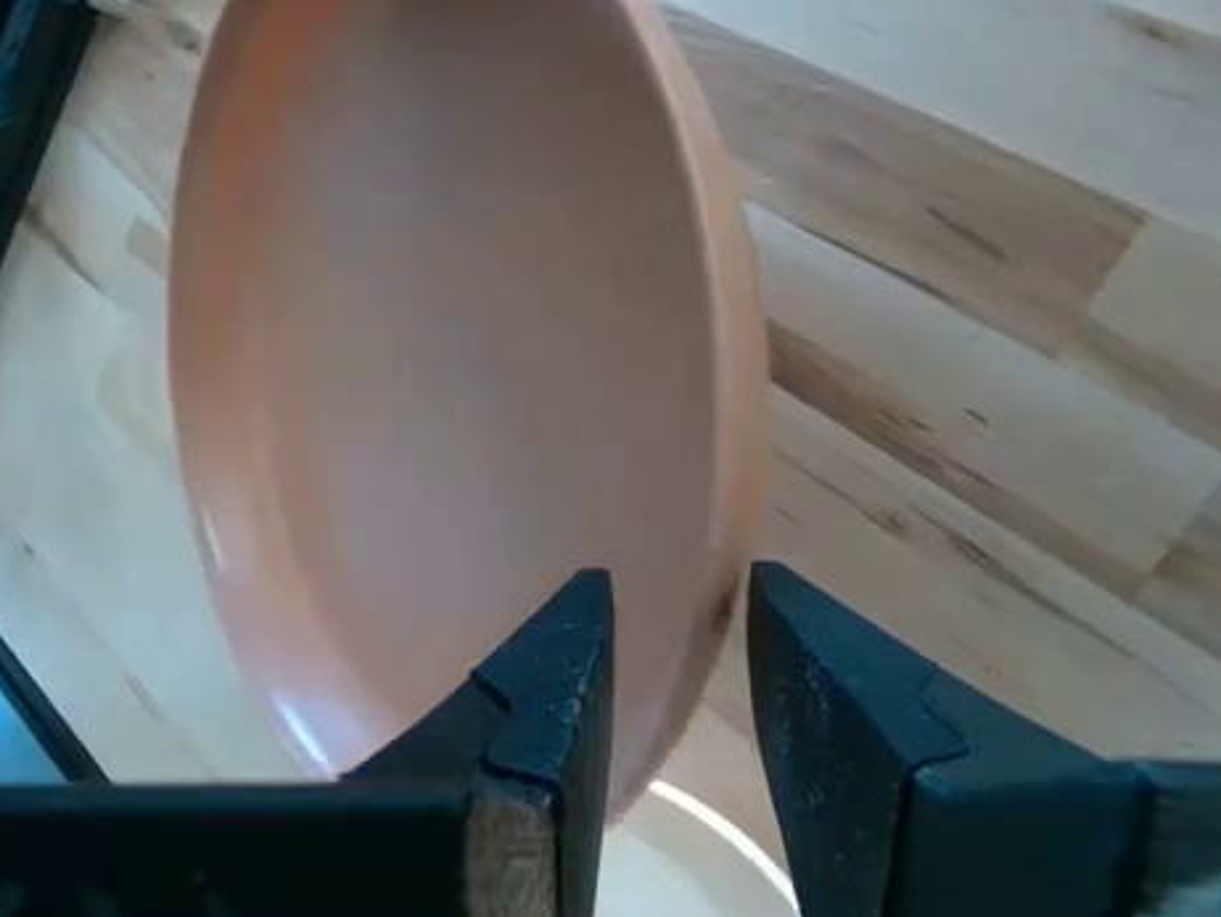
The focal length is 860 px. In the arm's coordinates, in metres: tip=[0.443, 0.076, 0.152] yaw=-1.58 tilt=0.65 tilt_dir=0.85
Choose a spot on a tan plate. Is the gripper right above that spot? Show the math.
Tan plate: at (466, 323)
Where the gripper would land: (908, 545)
Gap right in the image ~ -0.063 m
Gap up in the image ~ 0.048 m
Image right, in the arm's axes = (cos(yaw), sin(yaw)) = (cos(-1.58), sin(-1.58)) = (-0.009, -1.000)
Image up, in the arm's axes = (-sin(yaw), cos(yaw)) = (1.000, -0.009)
Move = gap right * image right + gap up * image up = -0.063 * (-0.009, -1.000) + 0.048 * (1.000, -0.009) = (0.049, 0.063) m
Goal = tip + move = (0.443, 0.076) + (0.049, 0.063) = (0.492, 0.139) m
Length of the move = sqrt(0.049**2 + 0.063**2) = 0.080 m
Lined up (within 0.02 m)? 0.080 >= 0.02, so no
